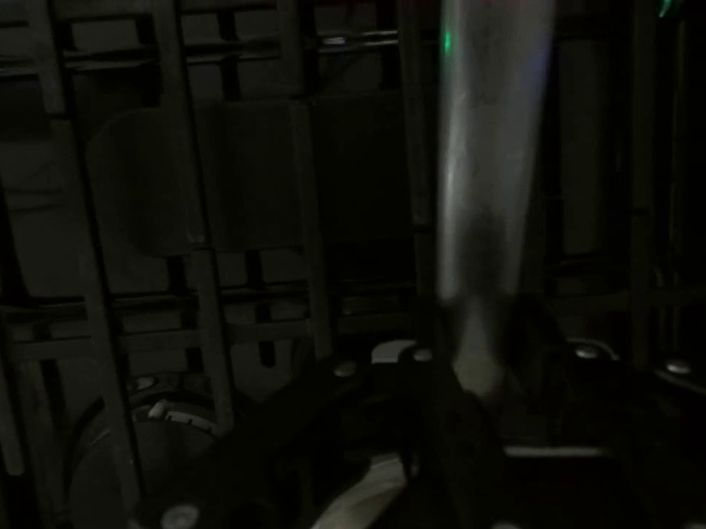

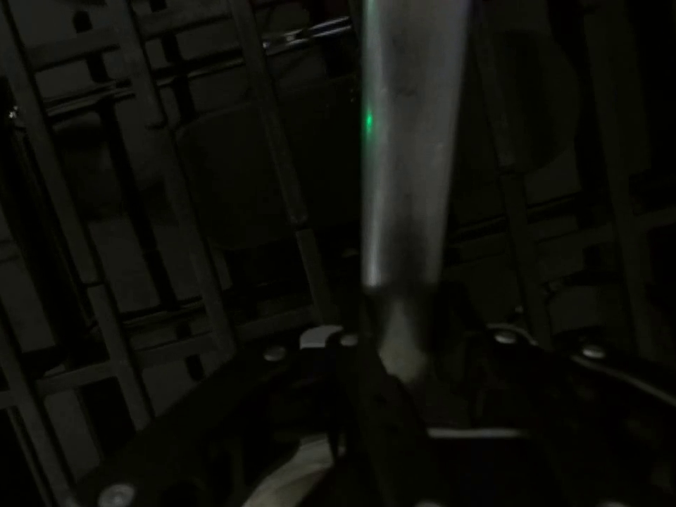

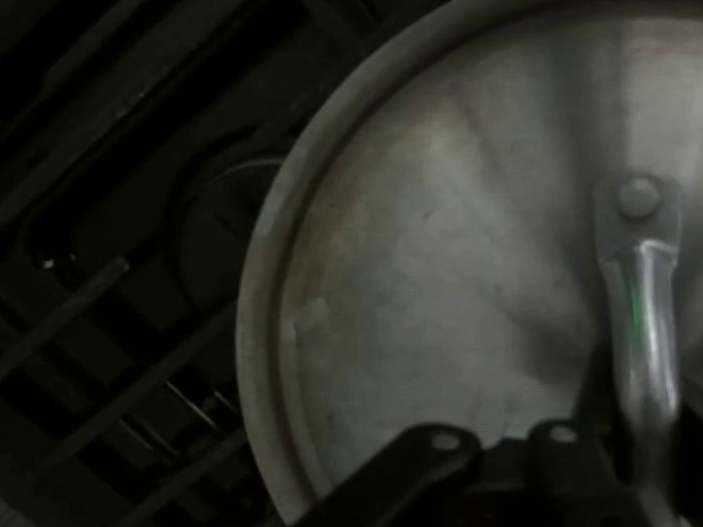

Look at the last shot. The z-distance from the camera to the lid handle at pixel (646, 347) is 14.5 cm.
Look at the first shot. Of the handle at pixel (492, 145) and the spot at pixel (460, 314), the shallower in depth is the handle at pixel (492, 145).
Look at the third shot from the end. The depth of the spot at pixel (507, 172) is 13.7 cm.
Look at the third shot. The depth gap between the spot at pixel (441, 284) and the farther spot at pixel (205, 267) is 24.6 cm.
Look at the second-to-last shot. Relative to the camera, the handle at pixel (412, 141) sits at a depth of 13.5 cm.
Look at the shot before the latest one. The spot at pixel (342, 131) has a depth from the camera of 26.7 cm.
